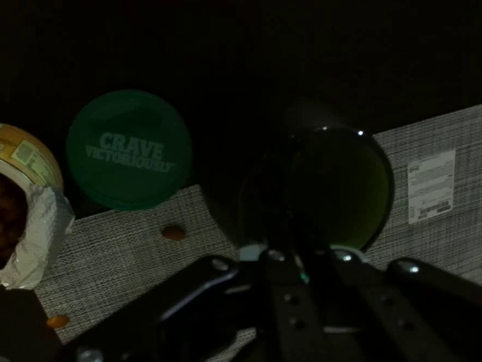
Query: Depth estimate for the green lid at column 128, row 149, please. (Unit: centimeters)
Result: 27.6 cm
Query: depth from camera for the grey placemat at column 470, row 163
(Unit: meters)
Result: 0.349 m
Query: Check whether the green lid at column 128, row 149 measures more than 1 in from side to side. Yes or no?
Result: yes
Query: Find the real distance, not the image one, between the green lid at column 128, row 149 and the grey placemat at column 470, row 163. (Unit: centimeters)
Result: 29.3 cm
